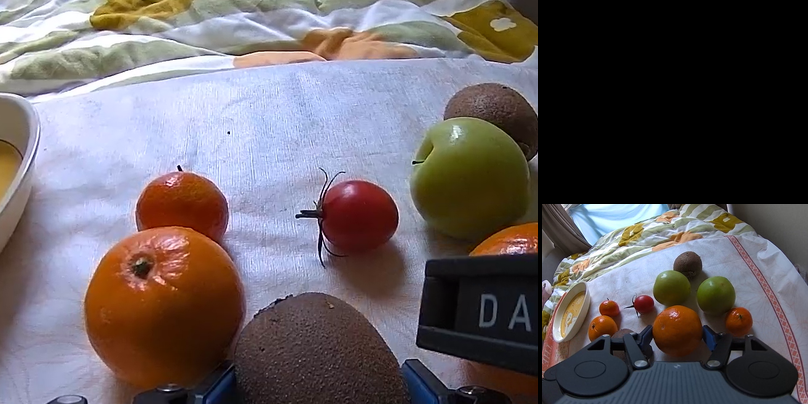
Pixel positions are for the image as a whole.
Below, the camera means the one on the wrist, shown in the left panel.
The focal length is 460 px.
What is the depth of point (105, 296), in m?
0.138
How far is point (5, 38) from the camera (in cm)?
72.6
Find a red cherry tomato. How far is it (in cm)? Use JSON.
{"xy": [357, 216], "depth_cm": 18.9}
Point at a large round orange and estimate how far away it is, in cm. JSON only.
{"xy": [164, 305], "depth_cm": 13.6}
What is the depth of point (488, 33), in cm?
72.3
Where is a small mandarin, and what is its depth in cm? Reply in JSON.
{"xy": [183, 207], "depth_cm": 17.7}
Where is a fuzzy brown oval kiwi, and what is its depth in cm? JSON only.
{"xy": [326, 385], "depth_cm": 12.1}
